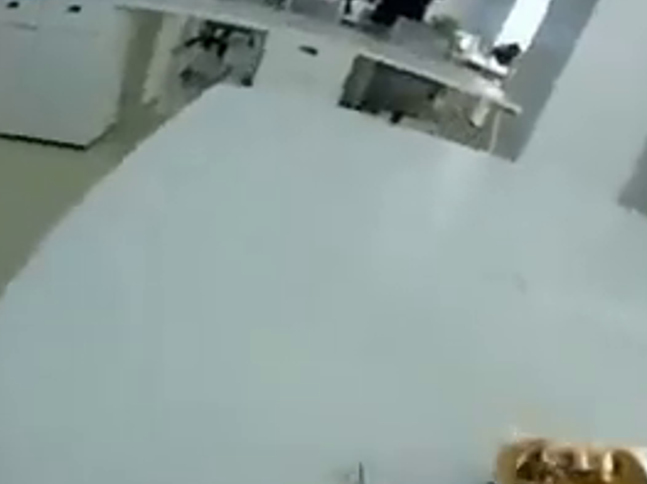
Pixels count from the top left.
Where along the depth axis is the spot at (114, 151), counting from the camera in cm? Roughly is fine.
250 centimeters.

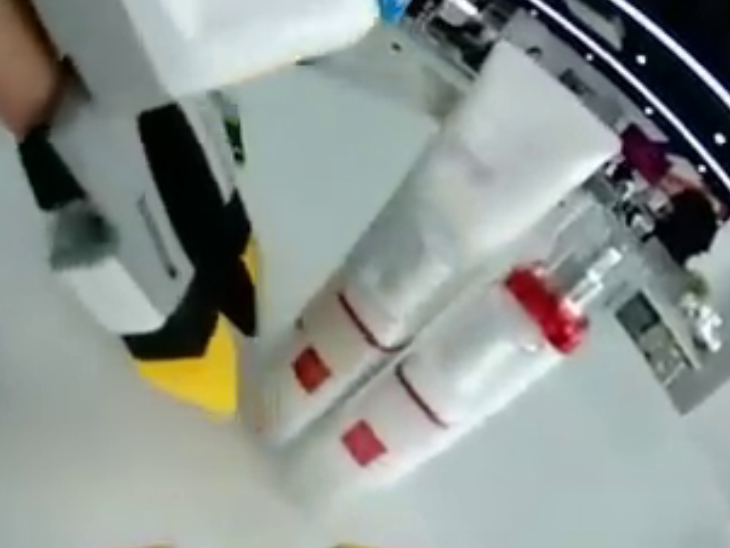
Where along the depth axis is the spot at (251, 282), counting from the camera in cm? Roughly is fine.
20 centimeters.

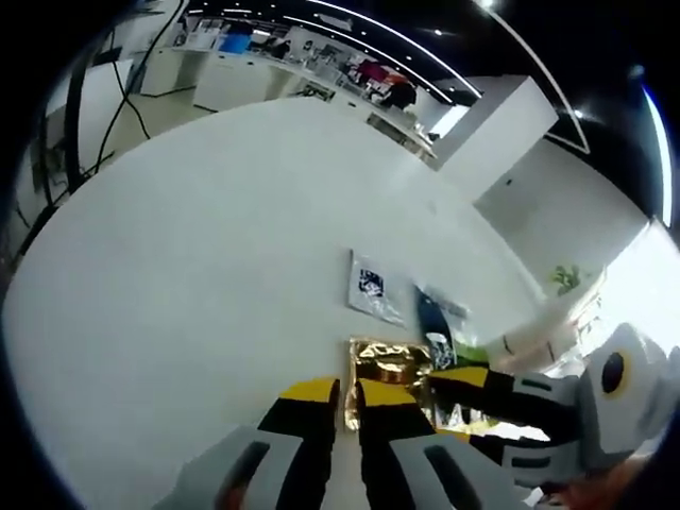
Where along the depth axis is the spot at (295, 95), counting from the camera in cm? Roughly is fine.
315 centimeters.

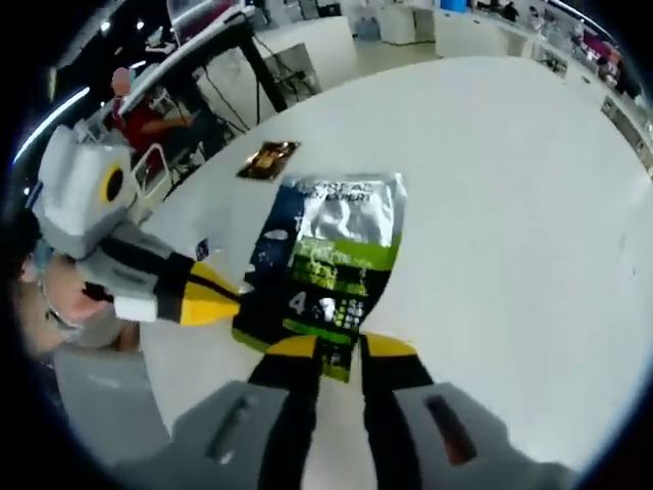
Where along the depth axis is the spot at (392, 81), counting from the camera in cm? Roughly is fine.
25 centimeters.

